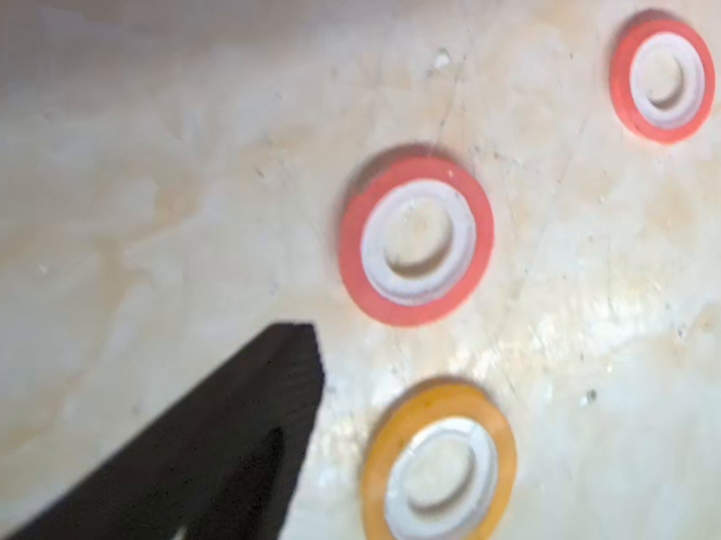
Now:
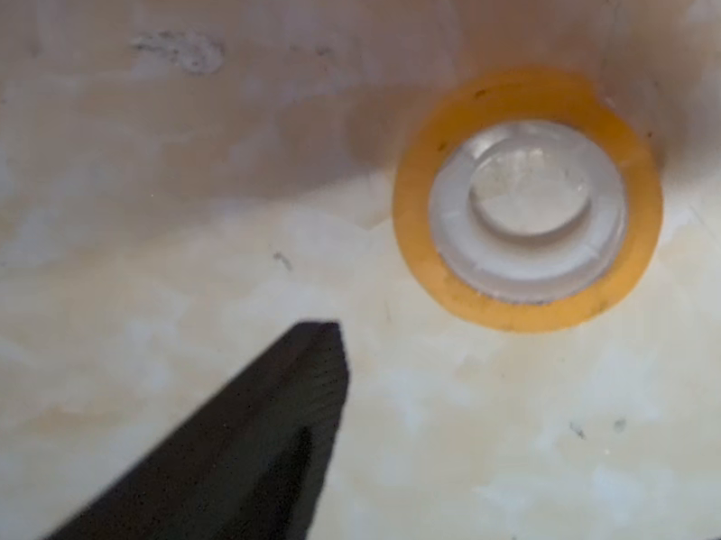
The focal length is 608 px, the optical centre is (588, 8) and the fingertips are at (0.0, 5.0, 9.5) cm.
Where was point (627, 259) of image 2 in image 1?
[496, 504]
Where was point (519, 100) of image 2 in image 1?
[444, 406]
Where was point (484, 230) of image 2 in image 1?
[408, 505]
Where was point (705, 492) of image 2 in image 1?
out of view
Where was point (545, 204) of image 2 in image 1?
[444, 479]
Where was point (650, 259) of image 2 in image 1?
[507, 503]
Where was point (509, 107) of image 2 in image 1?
[438, 412]
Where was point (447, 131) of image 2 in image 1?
[403, 431]
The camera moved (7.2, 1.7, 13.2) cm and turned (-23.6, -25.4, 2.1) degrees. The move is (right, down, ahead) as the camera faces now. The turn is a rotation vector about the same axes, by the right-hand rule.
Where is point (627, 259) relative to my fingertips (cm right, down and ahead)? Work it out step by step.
Same point in image 1: (496, 504)
Lens distortion: small
Without the rotation = (496, 504) rotated by (23.6, 25.4, -2.1) degrees = (778, 183)
Disparity in x = 778 - 627 = 151 px
Pixels from centre = 778 - 588 = 190 px
Depth = (focal length × move right - pixels from centre × move ahead) / disparity = (608 × 7.2 - 190 × 13.2) / 151 = (4377.6 - 2508) / 151 = 1869.6 / 151 = 12.4 cm
Right of the camera ≈ 0.8 cm
Down from the camera ≈ 4.8 cm
Offset = (right, down, depth) - fingertips = (0.8, 4.8, 12.4) - (0.0, 5.0, 9.5) = (0.8, -0.2, 2.9) cm
Between the fingers? no
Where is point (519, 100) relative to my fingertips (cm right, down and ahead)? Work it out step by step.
Same point in image 1: (444, 406)
Lens distortion: small
Without the rotation = (444, 406) rotated by (23.6, 25.4, -2.1) degrees = (731, 108)
Disparity in x = 731 - 519 = 212 px
Pixels from centre = 731 - 588 = 143 px
Depth = (focal length × move right - pixels from centre × move ahead) / disparity = (608 × 7.2 - 143 × 13.2) / 212 = (4377.6 - 1887.6) / 212 = 2490 / 212 = 11.7 cm
Right of the camera = (x - centre x) × depth / focal length = (519 - 588) × 11.7 / 608 = -1.3 cm
Down from the camera = (y - centre y) × depth / focal length = (100 - 8) × 11.7 / 608 = 1.8 cm
Offset = (right, down, depth) - fingertips = (-1.3, 1.8, 11.7) - (0.0, 5.0, 9.5) = (-1.3, -3.2, 2.2) cm
Between the fingers? no
